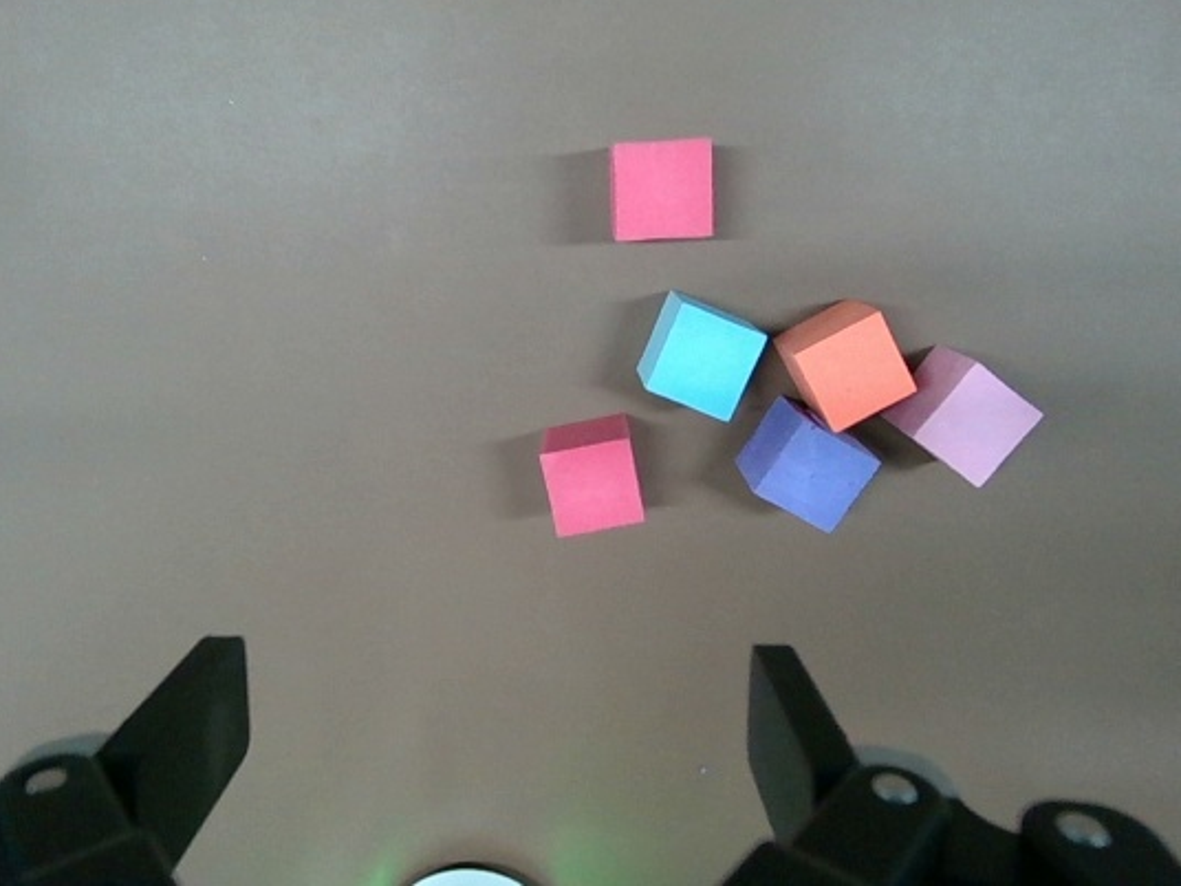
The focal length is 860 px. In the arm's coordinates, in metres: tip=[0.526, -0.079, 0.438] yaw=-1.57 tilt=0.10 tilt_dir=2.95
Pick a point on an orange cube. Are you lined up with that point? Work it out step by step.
Orange cube: pixel (842, 355)
Spot straight below the gripper: (550, 337)
Offset right in the image ≈ 0.187 m
Offset up in the image ≈ -0.007 m
Image right, in the arm's axes = (cos(yaw), sin(yaw)) = (cos(-1.57), sin(-1.57)) = (0.001, -1.000)
Image up, in the arm's axes = (-sin(yaw), cos(yaw)) = (1.000, 0.001)
Move = offset right · image right + offset up · image up = 0.187 · (0.001, -1.000) + (-0.007) · (1.000, 0.001) = (-0.007, -0.187) m
New position = tip + move = (0.526, -0.079) + (-0.007, -0.187) = (0.519, -0.266) m
Distance to move = √((-0.007)² + (-0.187)²) = 0.187 m
Lined up (within 0.02 m)? 0.187 ≥ 0.02, so no
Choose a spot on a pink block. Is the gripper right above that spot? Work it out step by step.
Pink block: pixel (587, 457)
Spot straight below the gripper: (550, 337)
Offset right in the image ≈ 0.024 m
Offset up in the image ≈ -0.071 m
Image right, in the arm's axes = (cos(yaw), sin(yaw)) = (cos(-1.57), sin(-1.57)) = (0.001, -1.000)
Image up, in the arm's axes = (-sin(yaw), cos(yaw)) = (1.000, 0.001)
Move = offset right · image right + offset up · image up = 0.024 · (0.001, -1.000) + (-0.071) · (1.000, 0.001) = (-0.071, -0.024) m
New position = tip + move = (0.526, -0.079) + (-0.071, -0.024) = (0.455, -0.103) m
Distance to move = √((-0.071)² + (-0.024)²) = 0.075 m
Lined up (within 0.02 m)? 0.075 ≥ 0.02, so no
